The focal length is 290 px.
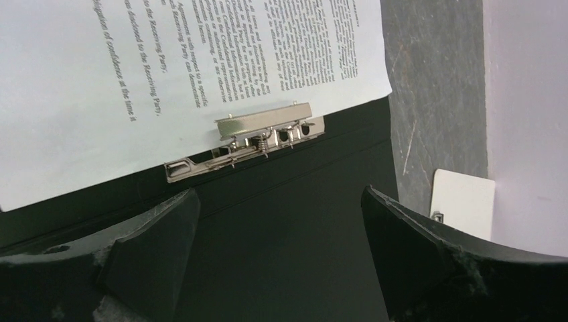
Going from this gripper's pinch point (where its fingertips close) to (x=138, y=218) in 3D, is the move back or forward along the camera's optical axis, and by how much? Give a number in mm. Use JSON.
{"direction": "back", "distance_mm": 49}

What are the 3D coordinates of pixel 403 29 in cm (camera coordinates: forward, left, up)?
(31.4, -13.2, 14.4)

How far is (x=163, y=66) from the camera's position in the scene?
0.148 meters

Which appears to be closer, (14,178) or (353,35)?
(14,178)

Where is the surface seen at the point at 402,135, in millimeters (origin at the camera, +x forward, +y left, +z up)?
(324, -135, 30)

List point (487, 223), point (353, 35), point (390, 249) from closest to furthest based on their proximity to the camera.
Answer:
point (390, 249) → point (353, 35) → point (487, 223)

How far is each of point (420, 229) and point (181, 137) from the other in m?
0.123

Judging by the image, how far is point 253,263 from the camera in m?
0.194

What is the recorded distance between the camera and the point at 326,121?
0.767ft

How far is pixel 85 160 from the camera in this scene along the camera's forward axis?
0.422ft

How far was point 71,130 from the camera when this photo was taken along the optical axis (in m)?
0.125

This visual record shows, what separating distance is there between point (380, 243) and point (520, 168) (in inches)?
23.06

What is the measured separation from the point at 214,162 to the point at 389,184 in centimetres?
20.6

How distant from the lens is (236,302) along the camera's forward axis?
0.187 metres

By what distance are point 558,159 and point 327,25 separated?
530 mm

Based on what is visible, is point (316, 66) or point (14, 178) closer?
point (14, 178)

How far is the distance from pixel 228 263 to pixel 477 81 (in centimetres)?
52.7

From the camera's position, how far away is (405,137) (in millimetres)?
329

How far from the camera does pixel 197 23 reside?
0.525ft

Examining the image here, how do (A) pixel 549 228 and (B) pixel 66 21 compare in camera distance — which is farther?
(A) pixel 549 228

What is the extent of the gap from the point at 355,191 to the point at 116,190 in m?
0.196

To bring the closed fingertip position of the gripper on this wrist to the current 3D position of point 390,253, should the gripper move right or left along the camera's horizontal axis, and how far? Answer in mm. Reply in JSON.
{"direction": "right", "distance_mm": 43}

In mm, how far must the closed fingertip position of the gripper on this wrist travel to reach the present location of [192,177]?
51

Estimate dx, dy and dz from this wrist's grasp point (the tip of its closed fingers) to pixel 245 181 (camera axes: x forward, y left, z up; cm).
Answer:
(3.6, 2.2, 0.4)

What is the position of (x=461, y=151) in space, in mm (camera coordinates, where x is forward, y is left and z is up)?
(458, -286, 17)

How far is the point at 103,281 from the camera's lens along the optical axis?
0.070 meters

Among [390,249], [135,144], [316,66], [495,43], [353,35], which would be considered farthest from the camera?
[495,43]
